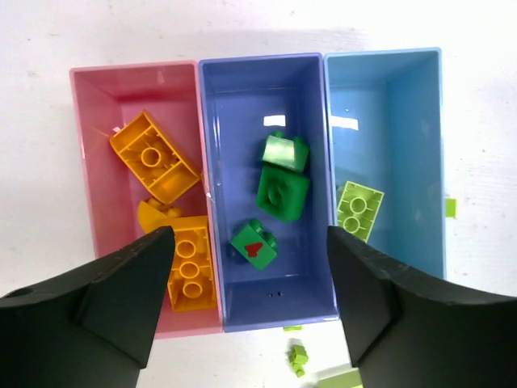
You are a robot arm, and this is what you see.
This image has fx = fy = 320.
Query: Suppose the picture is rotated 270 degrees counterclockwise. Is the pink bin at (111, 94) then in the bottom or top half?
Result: top
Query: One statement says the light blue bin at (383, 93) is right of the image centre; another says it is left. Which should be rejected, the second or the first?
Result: the second
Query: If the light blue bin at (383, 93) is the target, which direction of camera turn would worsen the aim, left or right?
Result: left
